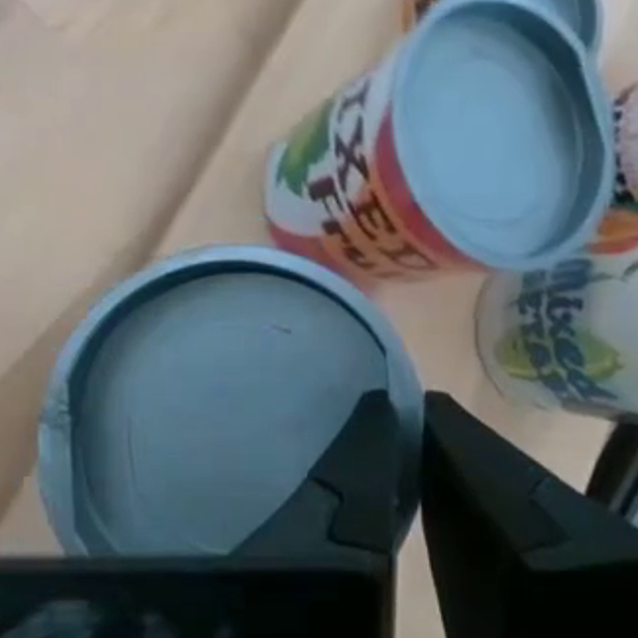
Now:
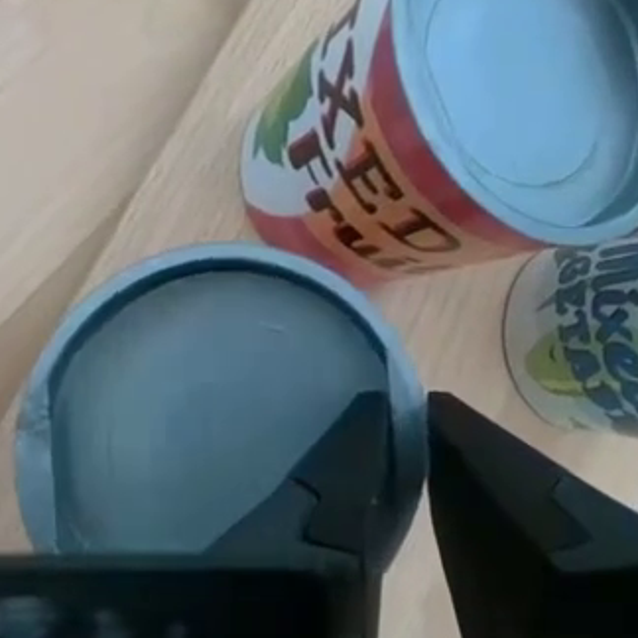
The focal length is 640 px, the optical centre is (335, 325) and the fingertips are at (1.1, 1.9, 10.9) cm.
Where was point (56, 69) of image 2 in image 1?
[109, 93]
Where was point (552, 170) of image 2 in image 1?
[510, 208]
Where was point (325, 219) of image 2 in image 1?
[335, 240]
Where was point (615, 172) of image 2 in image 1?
[557, 212]
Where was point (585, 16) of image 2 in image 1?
[538, 95]
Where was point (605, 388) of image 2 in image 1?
[555, 375]
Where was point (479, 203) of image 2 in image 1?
[453, 245]
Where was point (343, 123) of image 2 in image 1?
[354, 175]
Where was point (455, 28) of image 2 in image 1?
[438, 112]
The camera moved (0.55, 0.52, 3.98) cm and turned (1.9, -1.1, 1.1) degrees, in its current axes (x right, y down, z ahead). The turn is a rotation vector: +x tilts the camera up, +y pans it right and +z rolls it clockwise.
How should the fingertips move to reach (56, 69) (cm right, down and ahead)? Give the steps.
Match in image 1: (109, 93)
Lens distortion: small
Without the rotation = (109, 93) rotated by (-1.9, 1.1, -1.1) degrees = (121, 122)
Shift in x = 121 - 56 = 65 px
Pixels from centre = 121 - 335 = -214 px
Depth = (focal length * move right - pixels from centre * move ahead) / shift = (640 * 0.55 - (-214) * 3.98) / 65 = (352 - (-851.72)) / 65 = 1203.72 / 65 = 18.5 cm
Right of the camera ~ -8.2 cm
Down from the camera ~ -7.5 cm
From the fingertips = (right, down, depth) - fingertips = (-8.2, -7.5, 18.5) - (1.1, 1.9, 10.9) = (-9.3, -9.4, 7.6) cm
If I closed now, would that point be between the fingertips? no
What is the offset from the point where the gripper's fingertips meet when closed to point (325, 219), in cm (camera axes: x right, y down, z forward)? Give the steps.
Match in image 1: (335, 240)
Lens distortion: small
Without the rotation = (335, 240) rotated by (-1.9, 1.1, -1.1) degrees = (346, 261)
Shift in y = 261 - 219 = 42 px
Pixels from centre = 261 - 325 = -64 px
Depth = (focal length * move down - pixels from centre * move ahead) / shift = (640 * 0.52 - (-64) * 3.98) / 42 = (332.8 - (-254.72)) / 42 = 587.52 / 42 = 14.0 cm
Right of the camera = (x - centre x) * depth / focal length = (325 - 335) * 14.0 / 640 = -0.2 cm
Down from the camera = (y - centre y) * depth / focal length = (219 - 325) * 14.0 / 640 = -2.3 cm
From the fingertips = (right, down, depth) - fingertips = (-0.2, -2.3, 14.0) - (1.1, 1.9, 10.9) = (-1.3, -4.2, 3.1) cm
If I closed now, would that point be between the fingertips? no
